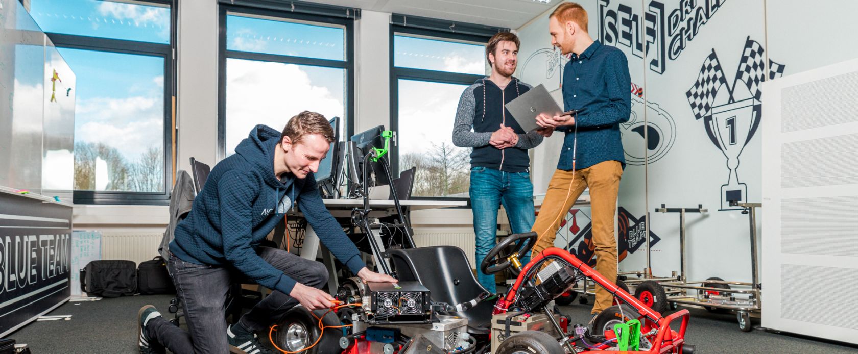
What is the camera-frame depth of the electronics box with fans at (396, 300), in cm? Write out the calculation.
Edges: (361, 306), (431, 304)
Real size parallel to the image plane ≈ 21.0 cm
Size in pixels = √((431 - 361)² + (306 - 304)²) = 70 px
Focal length ≈ 560 px
Distance = focal length · real size / size in pixels = 560 · 21.0 / 70 = 168.0 cm
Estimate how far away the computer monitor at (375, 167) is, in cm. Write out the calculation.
Edges: (373, 127), (373, 186)
Real size parallel to the image plane ≈ 34.4 cm
Size in pixels = 186 - 127 = 59 px
Distance = focal length · real size / size in pixels = 560 · 34.4 / 59 = 326.5 cm
